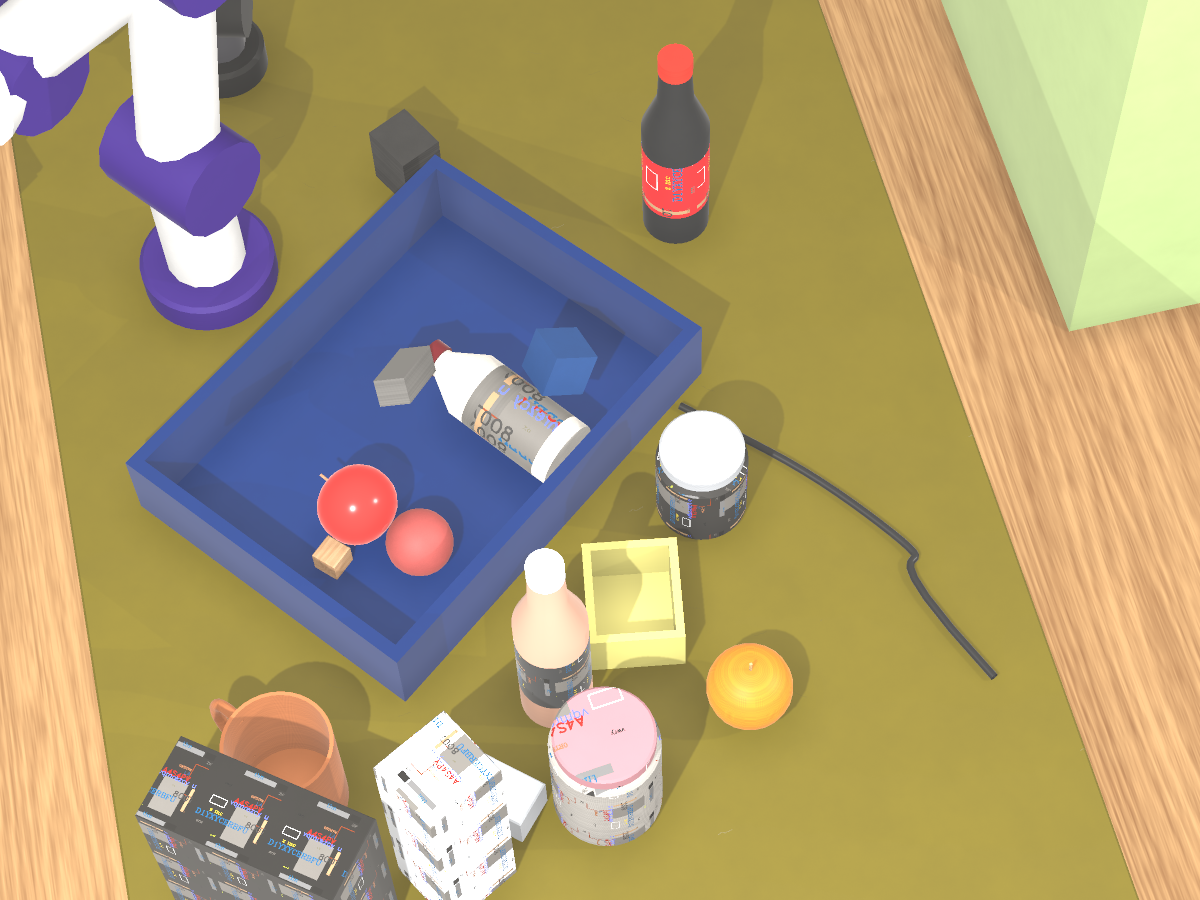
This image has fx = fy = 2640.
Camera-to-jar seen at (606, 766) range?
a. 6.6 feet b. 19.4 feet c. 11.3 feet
a

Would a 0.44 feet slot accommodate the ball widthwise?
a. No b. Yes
b

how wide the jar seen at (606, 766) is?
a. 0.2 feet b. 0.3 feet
b

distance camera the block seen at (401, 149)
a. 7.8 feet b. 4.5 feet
a

